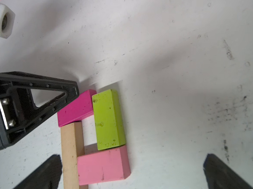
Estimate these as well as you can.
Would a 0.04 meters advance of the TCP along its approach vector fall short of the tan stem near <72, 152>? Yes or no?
Yes.

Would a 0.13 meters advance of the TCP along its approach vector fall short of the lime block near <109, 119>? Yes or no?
No.

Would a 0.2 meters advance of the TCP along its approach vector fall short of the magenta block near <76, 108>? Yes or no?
No.

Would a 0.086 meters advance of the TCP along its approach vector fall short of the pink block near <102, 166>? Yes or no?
No.

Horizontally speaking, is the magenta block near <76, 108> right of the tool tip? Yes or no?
No.

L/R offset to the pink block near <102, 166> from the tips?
Compared with the fingertips, the pink block near <102, 166> sits off to the side by 3.4 centimeters to the left.

